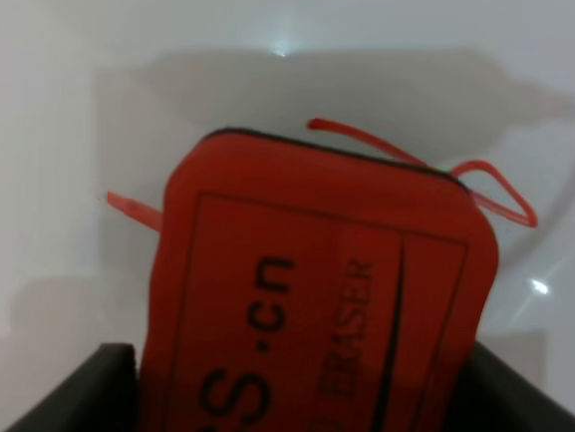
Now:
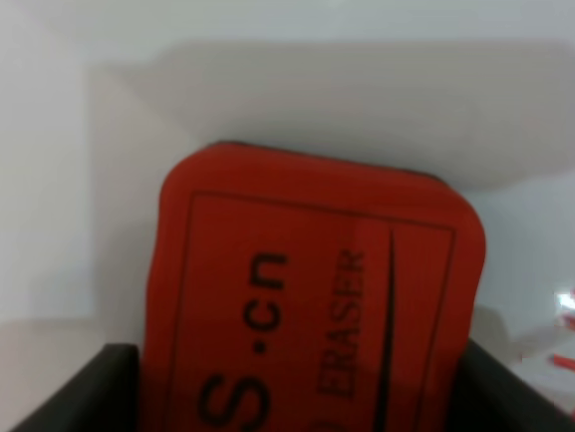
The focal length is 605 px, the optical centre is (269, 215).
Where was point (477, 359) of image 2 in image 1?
on the gripper
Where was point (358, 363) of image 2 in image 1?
moved
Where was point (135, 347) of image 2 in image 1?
on the gripper
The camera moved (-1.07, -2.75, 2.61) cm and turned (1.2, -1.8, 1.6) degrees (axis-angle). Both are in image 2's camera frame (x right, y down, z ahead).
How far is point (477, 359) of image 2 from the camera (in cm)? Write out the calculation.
Same point in image 1: it moves with the camera, so can't triangulate
Estimated depth: about 10.4 cm
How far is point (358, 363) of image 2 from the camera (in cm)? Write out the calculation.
Same point in image 1: it moved, so can't triangulate
Estimated depth: about 10.4 cm
